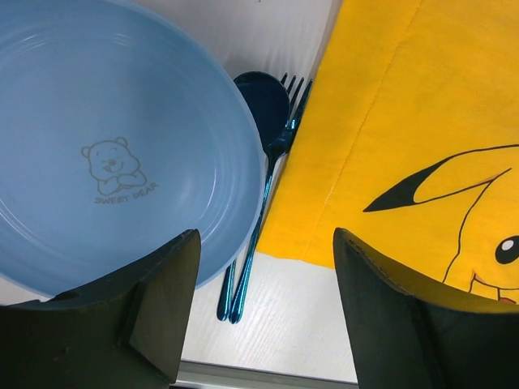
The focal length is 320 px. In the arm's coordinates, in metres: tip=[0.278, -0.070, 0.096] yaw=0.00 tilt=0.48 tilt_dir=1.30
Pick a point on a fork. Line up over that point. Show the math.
Fork: pixel (280, 147)
Where the gripper would land: (254, 191)
Gap right in the picture ≈ 0.020 m
Gap up in the picture ≈ 0.020 m
Picture right, in the arm's axes = (cos(yaw), sin(yaw)) = (cos(0.00), sin(0.00)) = (1.000, 0.000)
Picture up, in the arm's axes = (-sin(yaw), cos(yaw)) = (0.000, 1.000)
Move = gap right × picture right + gap up × picture up = 0.020 × (1.000, 0.000) + 0.020 × (0.000, 1.000) = (0.020, 0.020) m
New position = tip + move = (0.278, -0.070) + (0.020, 0.020) = (0.298, -0.050) m
Length of the move = √(0.020² + 0.020²) = 0.028 m
Already lined up (within 0.02 m)? 0.028 ≥ 0.02, so no
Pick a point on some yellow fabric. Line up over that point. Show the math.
Yellow fabric: pixel (415, 91)
Where the gripper would land: (254, 191)
Gap right in the picture ≈ 0.110 m
Gap up in the picture ≈ 0.056 m
Picture right, in the arm's axes = (cos(yaw), sin(yaw)) = (cos(0.00), sin(0.00)) = (1.000, 0.000)
Picture up, in the arm's axes = (-sin(yaw), cos(yaw)) = (0.000, 1.000)
Move = gap right × picture right + gap up × picture up = 0.110 × (1.000, 0.000) + 0.056 × (0.000, 1.000) = (0.110, 0.056) m
New position = tip + move = (0.278, -0.070) + (0.110, 0.056) = (0.388, -0.014) m
Length of the move = √(0.110² + 0.056²) = 0.123 m
Already lined up (within 0.02 m)? 0.123 ≥ 0.02, so no
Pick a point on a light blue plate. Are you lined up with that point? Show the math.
Light blue plate: pixel (130, 146)
Where the gripper would land: (254, 191)
Gap right in the picture ≈ -0.077 m
Gap up in the picture ≈ 0.026 m
Picture right, in the arm's axes = (cos(yaw), sin(yaw)) = (cos(0.00), sin(0.00)) = (1.000, 0.000)
Picture up, in the arm's axes = (-sin(yaw), cos(yaw)) = (0.000, 1.000)
Move = gap right × picture right + gap up × picture up = -0.077 × (1.000, 0.000) + 0.026 × (0.000, 1.000) = (-0.077, 0.026) m
New position = tip + move = (0.278, -0.070) + (-0.077, 0.026) = (0.201, -0.044) m
Length of the move = √((-0.077)² + 0.026²) = 0.081 m
Lined up (within 0.02 m)? 0.081 ≥ 0.02, so no
